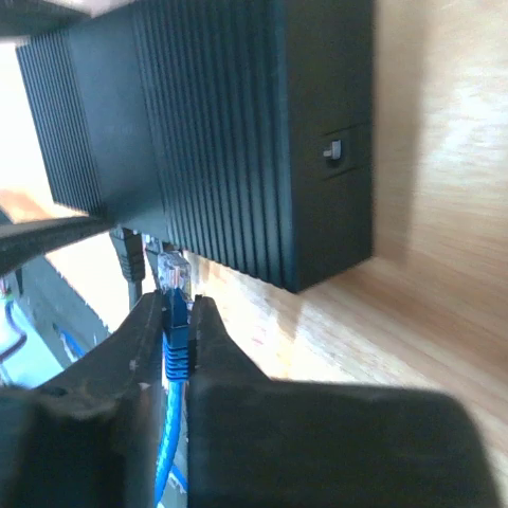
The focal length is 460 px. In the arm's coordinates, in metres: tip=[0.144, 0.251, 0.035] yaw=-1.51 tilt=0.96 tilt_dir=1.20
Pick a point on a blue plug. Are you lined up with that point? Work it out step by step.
Blue plug: at (176, 328)
Spot straight below the gripper: (229, 279)
Error right in the image ~ 0.012 m, ignoring height (the point only appears left of the landing spot because of the viewpoint)
Error up in the image ~ 0.002 m
Image right, in the arm's axes = (cos(yaw), sin(yaw)) = (cos(-1.51), sin(-1.51)) = (0.061, -0.998)
Image up, in the arm's axes = (-sin(yaw), cos(yaw)) = (0.998, 0.061)
Move = error right * image right + error up * image up = 0.012 * (0.061, -0.998) + 0.002 * (0.998, 0.061) = (0.003, -0.012) m
New position = tip + move = (0.144, 0.251) + (0.003, -0.012) = (0.147, 0.239) m
Distance to move = sqrt(0.003**2 + (-0.012)**2) = 0.012 m
Lined up (within 0.02 m)? 0.012 < 0.02, so yes
